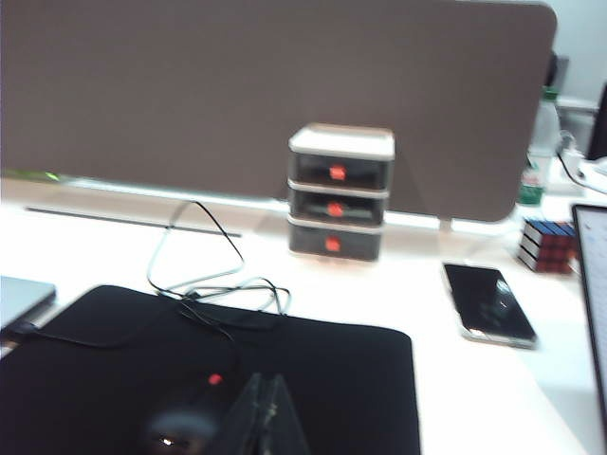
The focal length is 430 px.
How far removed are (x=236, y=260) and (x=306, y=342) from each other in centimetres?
19.8

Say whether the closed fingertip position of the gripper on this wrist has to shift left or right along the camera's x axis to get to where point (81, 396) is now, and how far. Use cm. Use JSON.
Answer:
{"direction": "left", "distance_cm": 16.6}

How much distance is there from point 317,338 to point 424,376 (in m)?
0.105

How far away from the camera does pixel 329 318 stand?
465mm

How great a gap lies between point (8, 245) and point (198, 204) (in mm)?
284

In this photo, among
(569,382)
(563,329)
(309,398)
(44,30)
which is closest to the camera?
(309,398)

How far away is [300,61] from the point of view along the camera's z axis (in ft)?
2.156

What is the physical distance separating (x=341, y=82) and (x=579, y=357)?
0.473 m

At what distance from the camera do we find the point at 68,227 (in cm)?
64.4

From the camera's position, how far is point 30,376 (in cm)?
34.8

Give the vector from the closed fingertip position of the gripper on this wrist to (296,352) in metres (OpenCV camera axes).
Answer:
(-0.003, 0.081, 0.307)

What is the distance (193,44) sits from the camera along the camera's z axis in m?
0.671

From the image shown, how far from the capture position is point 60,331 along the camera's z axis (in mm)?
406

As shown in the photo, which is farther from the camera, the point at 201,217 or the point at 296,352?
the point at 201,217

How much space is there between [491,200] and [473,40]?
245mm

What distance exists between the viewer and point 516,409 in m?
0.361

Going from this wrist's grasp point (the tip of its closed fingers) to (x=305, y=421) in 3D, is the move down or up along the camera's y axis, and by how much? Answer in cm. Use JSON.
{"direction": "down", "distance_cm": 11.0}

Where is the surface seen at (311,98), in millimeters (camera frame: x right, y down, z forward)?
(4, -201, 676)

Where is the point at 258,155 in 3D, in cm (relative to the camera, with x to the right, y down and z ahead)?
(-8.5, -11.9, 72.7)

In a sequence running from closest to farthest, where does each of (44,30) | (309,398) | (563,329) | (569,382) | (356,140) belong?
(309,398), (569,382), (563,329), (356,140), (44,30)

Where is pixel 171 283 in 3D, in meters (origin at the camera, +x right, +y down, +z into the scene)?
(-0.163, 0.068, 0.510)

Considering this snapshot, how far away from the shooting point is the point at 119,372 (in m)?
0.361

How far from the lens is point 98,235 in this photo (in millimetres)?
622

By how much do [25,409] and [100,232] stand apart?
354 mm

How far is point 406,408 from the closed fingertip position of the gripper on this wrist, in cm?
29.0

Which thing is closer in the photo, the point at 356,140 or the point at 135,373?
the point at 135,373

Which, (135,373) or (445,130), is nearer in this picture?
(135,373)
